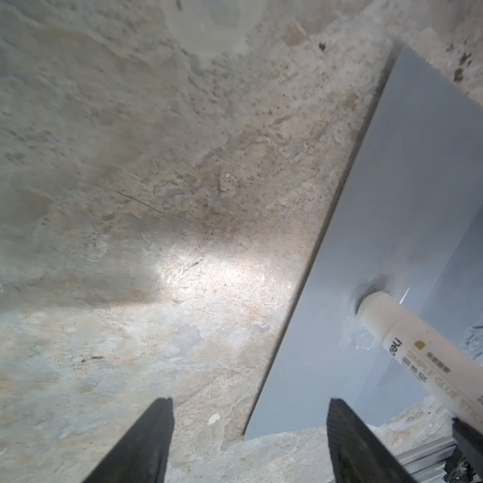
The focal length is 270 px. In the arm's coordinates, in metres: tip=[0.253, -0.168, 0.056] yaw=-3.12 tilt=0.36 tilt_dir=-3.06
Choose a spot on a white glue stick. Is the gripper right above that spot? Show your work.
White glue stick: pixel (434, 359)
Where the gripper would land: (212, 321)
Error right in the picture ~ 0.097 m
Error up in the picture ~ -0.012 m
Picture right, in the arm's axes = (cos(yaw), sin(yaw)) = (cos(-3.12), sin(-3.12)) = (-1.000, -0.022)
Picture up, in the arm's axes = (-sin(yaw), cos(yaw)) = (0.022, -1.000)
Move = error right * picture right + error up * picture up = 0.097 * (-1.000, -0.022) + (-0.012) * (0.022, -1.000) = (-0.097, 0.010) m
Goal = tip + move = (0.253, -0.168) + (-0.097, 0.010) = (0.156, -0.158) m
Distance to move = sqrt((-0.097)**2 + 0.010**2) = 0.098 m
Lined up (within 0.02 m)? 0.098 >= 0.02, so no
